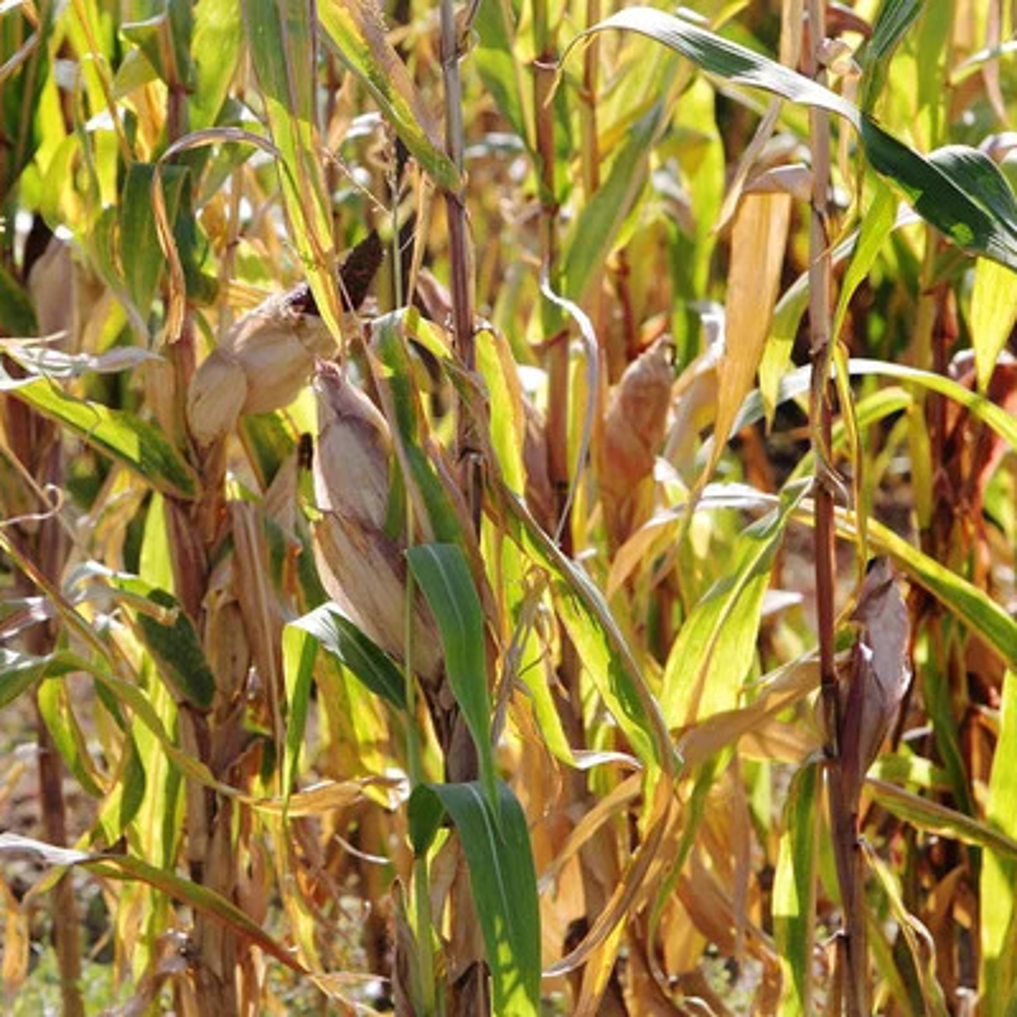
distance camera the brown corn leaf at [751, 298]
A rough figure will do. Don't use digits.
=> two hundred eighty-two centimetres
Before the grasp: does the corn husk at [634, 441] fit within a 10 centimetres grip aperture?
=> yes
From the camera, how far is the corn husk at [634, 441]? A rough figure will do. Don't use digits.
=> three hundred thirty-two centimetres
